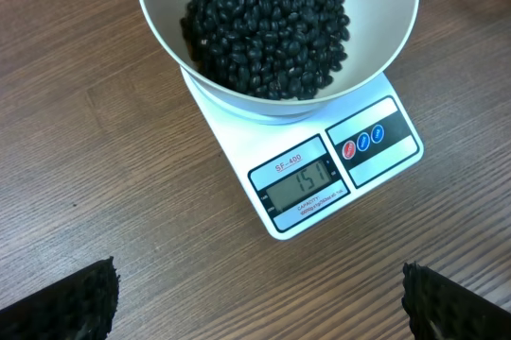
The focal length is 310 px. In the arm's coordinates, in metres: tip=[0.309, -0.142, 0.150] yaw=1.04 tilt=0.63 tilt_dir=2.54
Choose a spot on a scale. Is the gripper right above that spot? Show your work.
Scale: pixel (343, 175)
Going straight down, the gripper lands at: (255, 244)
Error right in the image ≈ 0.070 m
Error up in the image ≈ 0.057 m
Image right, in the arm's axes = (cos(yaw), sin(yaw)) = (cos(1.04), sin(1.04)) = (0.506, 0.862)
Image up, in the arm's axes = (-sin(yaw), cos(yaw)) = (-0.862, 0.506)
Move = error right × image right + error up × image up = 0.070 × (0.506, 0.862) + 0.057 × (-0.862, 0.506) = (-0.014, 0.089) m
Goal = tip + move = (0.309, -0.142) + (-0.014, 0.089) = (0.295, -0.053) m
Length of the move = √((-0.014)² + 0.089²) = 0.090 m
Lined up (within 0.02 m)? 0.090 ≥ 0.02, so no
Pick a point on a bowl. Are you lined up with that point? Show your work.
Bowl: pixel (380, 57)
Going straight down, the gripper lands at: (255, 244)
Error right in the image ≈ 0.074 m
Error up in the image ≈ 0.121 m
Image right, in the arm's axes = (cos(yaw), sin(yaw)) = (cos(1.04), sin(1.04)) = (0.506, 0.862)
Image up, in the arm's axes = (-sin(yaw), cos(yaw)) = (-0.862, 0.506)
Move = error right × image right + error up × image up = 0.074 × (0.506, 0.862) + 0.121 × (-0.862, 0.506) = (-0.067, 0.125) m
Goal = tip + move = (0.309, -0.142) + (-0.067, 0.125) = (0.242, -0.017) m
Length of the move = √((-0.067)² + 0.125²) = 0.142 m
Lined up (within 0.02 m)? 0.142 ≥ 0.02, so no
